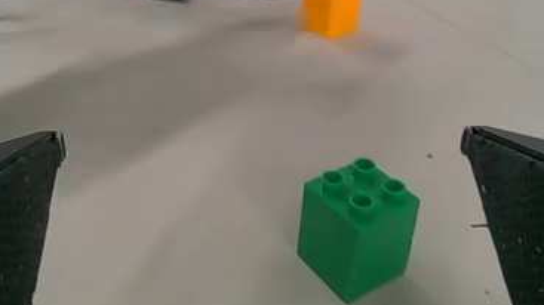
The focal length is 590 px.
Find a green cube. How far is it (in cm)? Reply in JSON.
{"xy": [359, 227], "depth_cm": 20.4}
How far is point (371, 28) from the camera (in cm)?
44.2
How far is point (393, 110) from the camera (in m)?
0.34
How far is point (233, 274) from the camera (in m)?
0.23
